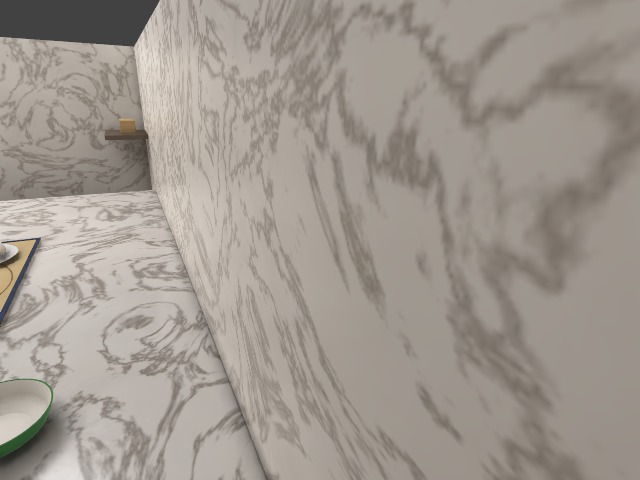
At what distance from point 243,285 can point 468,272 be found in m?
0.55

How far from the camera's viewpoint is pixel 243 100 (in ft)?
1.84

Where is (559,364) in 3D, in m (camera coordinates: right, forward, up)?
(0.110, 0.177, -0.057)

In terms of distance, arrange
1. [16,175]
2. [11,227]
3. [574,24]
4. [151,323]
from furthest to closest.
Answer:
[16,175]
[11,227]
[151,323]
[574,24]

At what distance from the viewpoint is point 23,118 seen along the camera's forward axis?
2.66 meters

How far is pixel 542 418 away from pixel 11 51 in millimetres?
3410

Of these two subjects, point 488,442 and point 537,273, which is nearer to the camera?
point 537,273

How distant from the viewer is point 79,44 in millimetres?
2655

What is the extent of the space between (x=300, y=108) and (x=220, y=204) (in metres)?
0.46

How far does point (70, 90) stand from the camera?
271.9 cm

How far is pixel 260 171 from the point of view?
0.54m

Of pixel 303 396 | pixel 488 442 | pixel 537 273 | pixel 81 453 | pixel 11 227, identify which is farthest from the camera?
pixel 11 227

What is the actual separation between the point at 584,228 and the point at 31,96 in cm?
337.9

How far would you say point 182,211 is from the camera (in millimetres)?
1445

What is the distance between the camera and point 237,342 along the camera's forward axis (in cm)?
84.1

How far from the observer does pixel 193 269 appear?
54.27 inches

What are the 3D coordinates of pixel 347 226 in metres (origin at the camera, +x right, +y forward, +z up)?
(0.024, 0.336, 0.012)

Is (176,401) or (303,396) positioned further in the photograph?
(176,401)

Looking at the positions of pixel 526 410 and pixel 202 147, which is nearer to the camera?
pixel 526 410

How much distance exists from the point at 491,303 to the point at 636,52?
124mm

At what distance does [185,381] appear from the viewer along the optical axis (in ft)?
3.22

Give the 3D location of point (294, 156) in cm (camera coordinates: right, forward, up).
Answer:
(-2.8, 42.1, 9.1)

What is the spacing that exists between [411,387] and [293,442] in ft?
1.17
